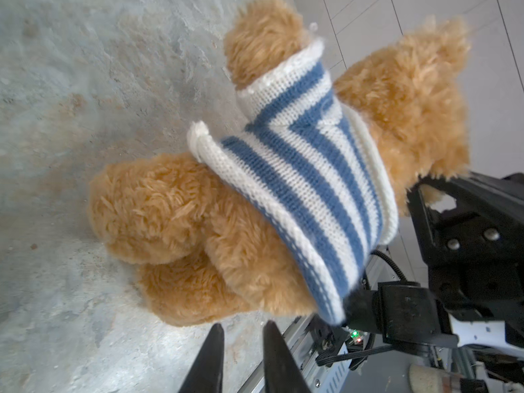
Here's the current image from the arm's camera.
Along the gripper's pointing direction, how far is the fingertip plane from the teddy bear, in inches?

1.3

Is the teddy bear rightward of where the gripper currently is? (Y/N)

N

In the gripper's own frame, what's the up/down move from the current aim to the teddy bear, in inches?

up 1.4

